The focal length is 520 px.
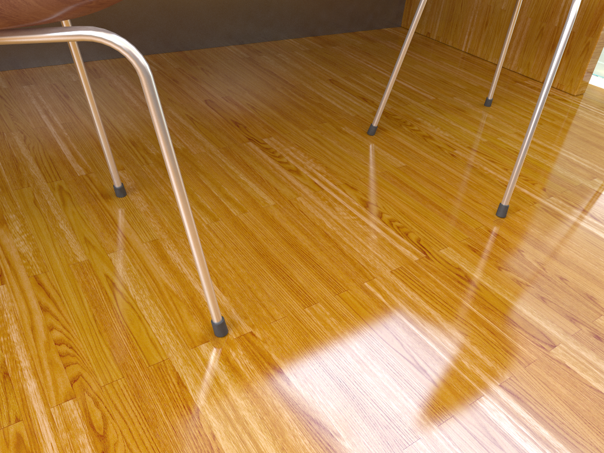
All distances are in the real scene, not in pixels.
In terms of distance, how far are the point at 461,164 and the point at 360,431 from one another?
69cm

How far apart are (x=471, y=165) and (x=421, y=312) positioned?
48 cm

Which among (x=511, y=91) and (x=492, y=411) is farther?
(x=511, y=91)

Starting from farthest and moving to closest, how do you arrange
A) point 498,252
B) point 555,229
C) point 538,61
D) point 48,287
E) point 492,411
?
point 538,61 → point 555,229 → point 498,252 → point 48,287 → point 492,411

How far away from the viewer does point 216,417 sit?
56cm

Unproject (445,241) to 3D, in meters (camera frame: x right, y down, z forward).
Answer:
(0.24, 0.02, 0.86)

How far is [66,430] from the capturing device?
53cm

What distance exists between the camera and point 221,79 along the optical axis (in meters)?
1.37

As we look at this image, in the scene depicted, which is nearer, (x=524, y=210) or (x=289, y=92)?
(x=524, y=210)

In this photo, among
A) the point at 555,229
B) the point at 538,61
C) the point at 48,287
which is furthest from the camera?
the point at 538,61

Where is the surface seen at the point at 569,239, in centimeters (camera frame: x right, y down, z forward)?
(46, 2, 90)

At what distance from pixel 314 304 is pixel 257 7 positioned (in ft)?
3.84

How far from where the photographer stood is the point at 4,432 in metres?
0.53

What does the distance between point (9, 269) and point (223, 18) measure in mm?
1076

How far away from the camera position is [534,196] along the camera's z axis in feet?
3.31

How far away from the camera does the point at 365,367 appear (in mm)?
634

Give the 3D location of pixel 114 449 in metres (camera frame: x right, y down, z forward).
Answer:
(-0.19, 0.22, 0.52)

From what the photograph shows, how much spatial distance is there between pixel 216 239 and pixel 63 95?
2.14 feet

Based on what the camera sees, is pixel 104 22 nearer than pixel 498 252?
No

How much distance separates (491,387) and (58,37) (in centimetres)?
59

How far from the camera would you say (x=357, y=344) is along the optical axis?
664mm

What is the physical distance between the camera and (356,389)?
0.61m

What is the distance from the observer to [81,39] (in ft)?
1.44
